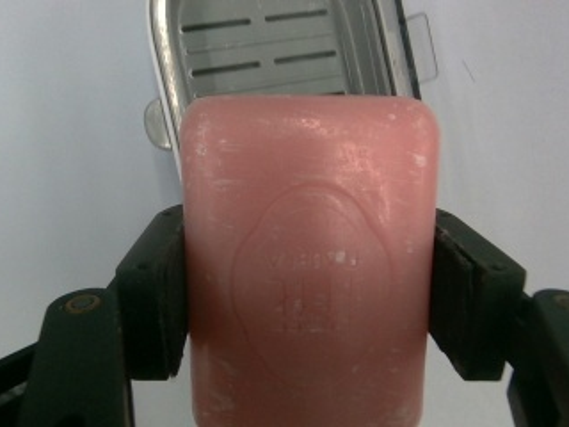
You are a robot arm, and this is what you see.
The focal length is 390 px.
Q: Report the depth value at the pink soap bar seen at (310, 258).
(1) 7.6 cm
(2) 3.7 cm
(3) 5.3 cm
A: (1)
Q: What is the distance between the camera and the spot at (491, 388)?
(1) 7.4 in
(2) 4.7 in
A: (1)
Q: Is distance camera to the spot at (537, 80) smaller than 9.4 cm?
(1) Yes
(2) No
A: (2)
